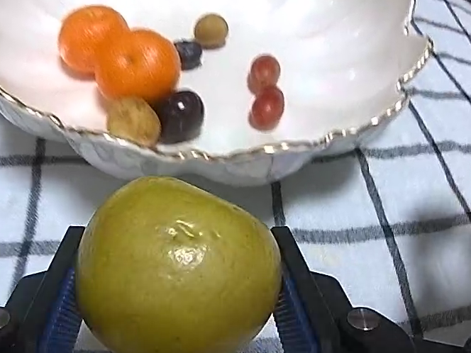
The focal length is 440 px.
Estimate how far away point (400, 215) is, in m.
0.208
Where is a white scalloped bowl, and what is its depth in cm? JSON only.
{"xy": [325, 13], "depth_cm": 30.6}
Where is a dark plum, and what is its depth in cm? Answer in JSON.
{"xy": [179, 115], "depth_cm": 21.7}
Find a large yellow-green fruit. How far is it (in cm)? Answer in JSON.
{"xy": [179, 275], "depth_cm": 8.0}
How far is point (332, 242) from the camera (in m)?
0.198
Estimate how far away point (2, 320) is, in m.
0.071
